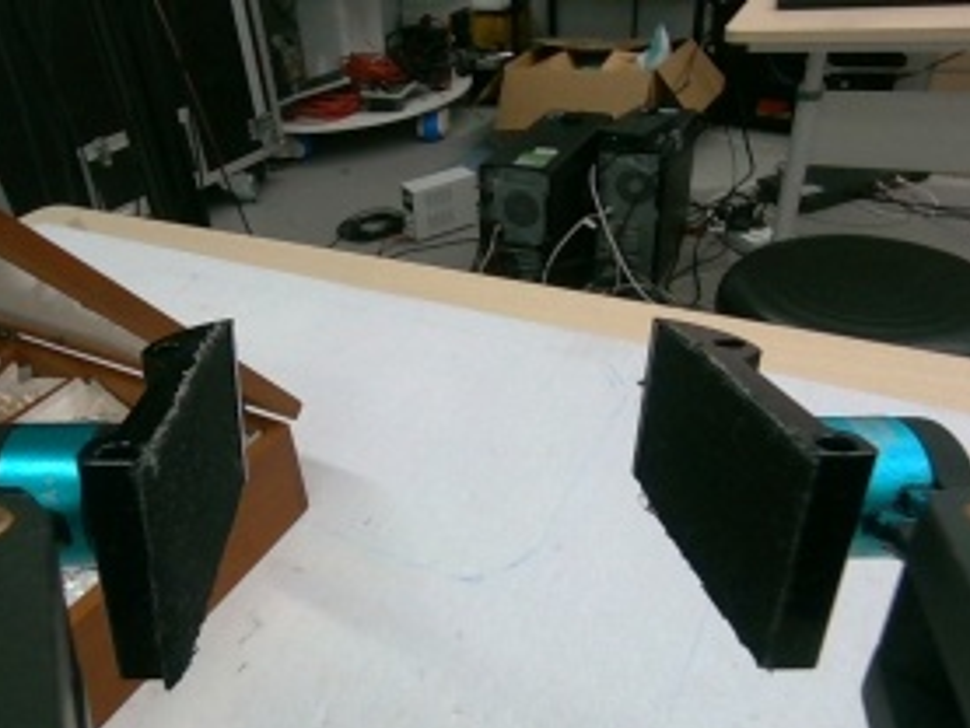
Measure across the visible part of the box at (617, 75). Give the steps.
Actual size ≈ 67.1 cm
Edges: (502, 87), (711, 66)
Size in pixels = √((711 − 502)² + (87 − 66)²) = 210 px
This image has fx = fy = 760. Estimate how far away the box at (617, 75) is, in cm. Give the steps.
Distance from the camera = focal length × actual size / size in pixels = 760 × 67.1 / 210 = 242.8 cm
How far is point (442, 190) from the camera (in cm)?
210.8
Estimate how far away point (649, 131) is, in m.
1.679
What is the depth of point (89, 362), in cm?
39.5
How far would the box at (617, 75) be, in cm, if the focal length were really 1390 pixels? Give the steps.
Distance from the camera = focal length × actual size / size in pixels = 1390 × 67.1 / 210 = 444.1 cm
